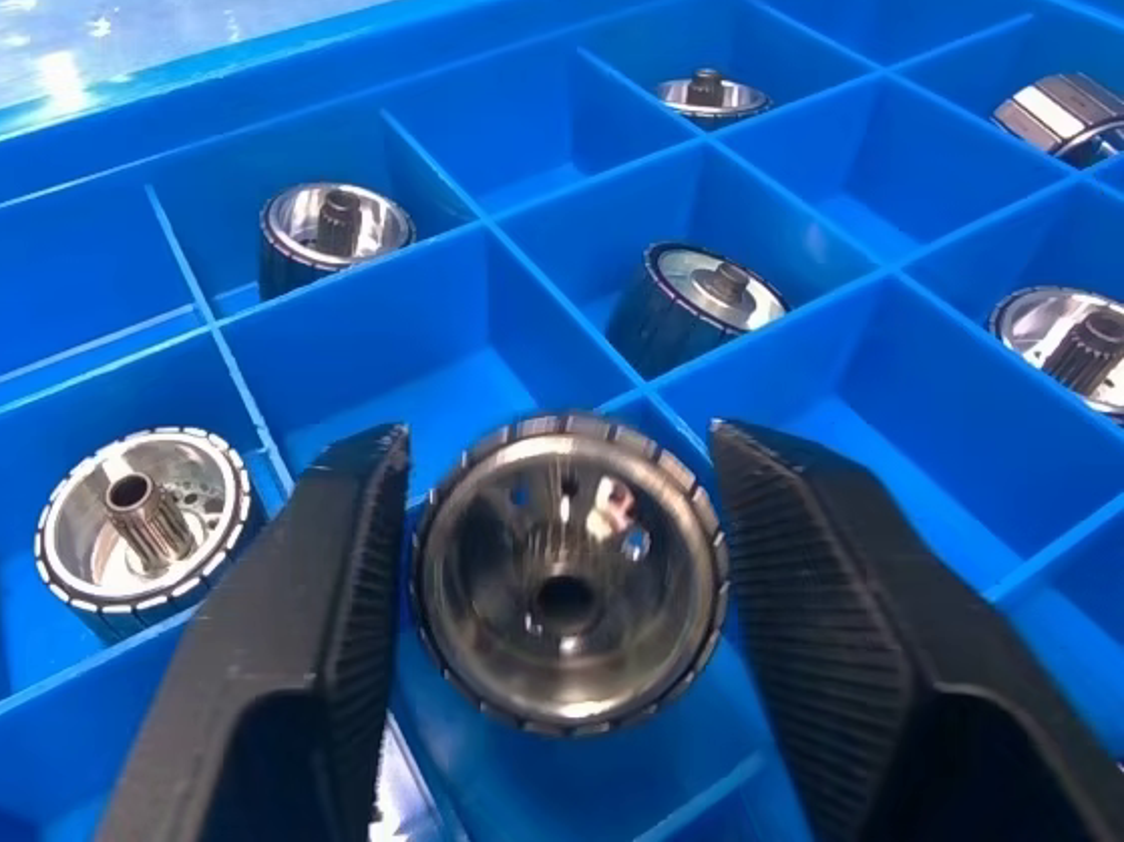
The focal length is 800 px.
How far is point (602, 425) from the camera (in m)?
0.091
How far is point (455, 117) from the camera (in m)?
0.185
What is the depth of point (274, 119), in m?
0.164
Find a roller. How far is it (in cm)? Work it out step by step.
Pixel: (566, 569)
Edge pixels: (570, 412), (570, 734)
Size in the image = 734 - 412 = 322 px
Actual size ≈ 3.8 cm
Distance = focal length * actual size / size in the image = 800 * 3.8 / 322 = 9.4 cm
